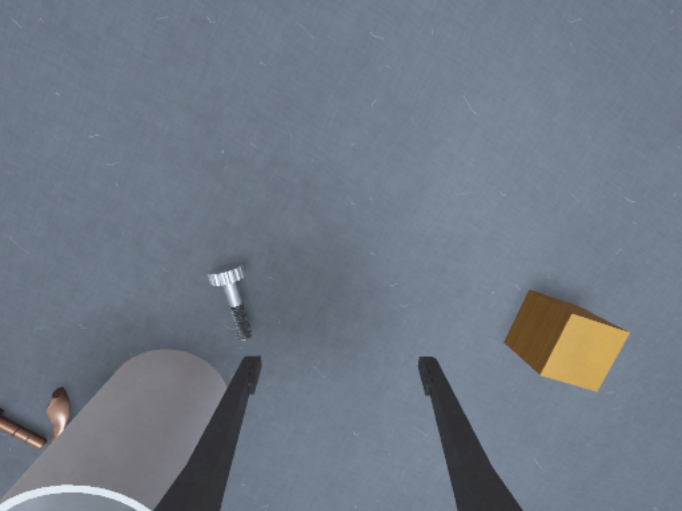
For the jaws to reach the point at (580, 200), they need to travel 14.4 cm right, 3.1 cm up and 10.4 cm forward.
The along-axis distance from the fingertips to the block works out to 4.9 cm.
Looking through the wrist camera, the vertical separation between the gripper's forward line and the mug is 3.5 cm down.
